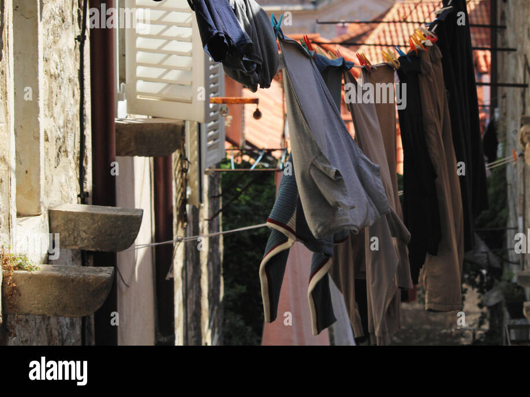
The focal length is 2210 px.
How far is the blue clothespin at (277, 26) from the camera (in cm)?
937.5
